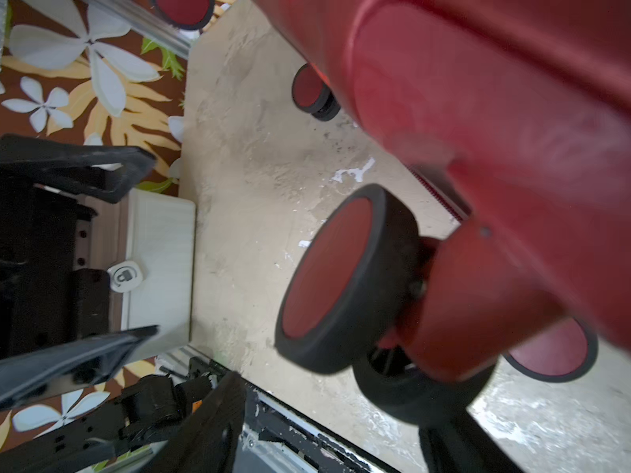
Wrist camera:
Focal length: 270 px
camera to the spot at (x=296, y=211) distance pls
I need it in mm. about 412 mm
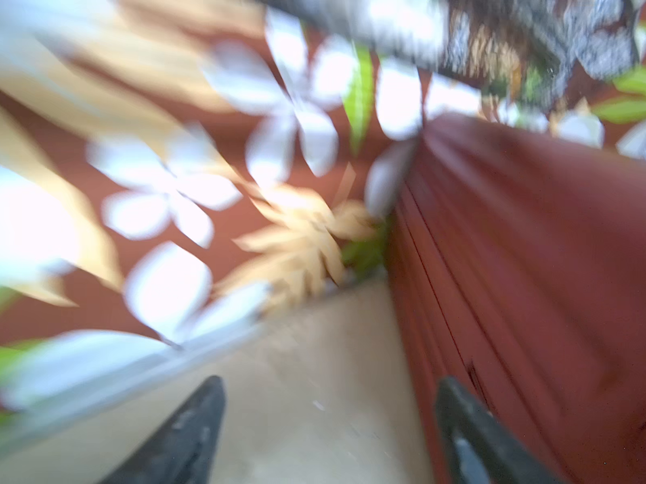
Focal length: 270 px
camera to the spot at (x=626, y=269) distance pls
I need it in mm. about 116 mm
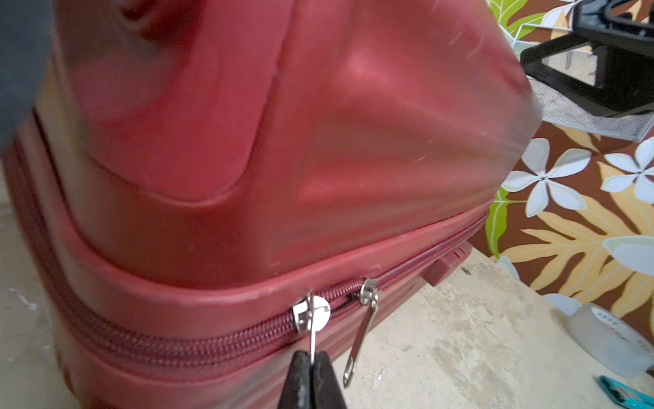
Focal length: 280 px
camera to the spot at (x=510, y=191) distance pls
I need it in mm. about 642 mm
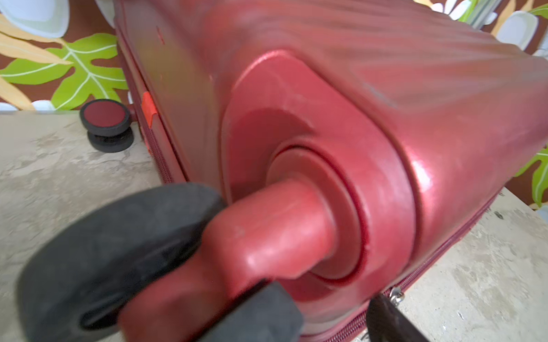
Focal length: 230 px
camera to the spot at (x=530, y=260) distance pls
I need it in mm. about 408 mm
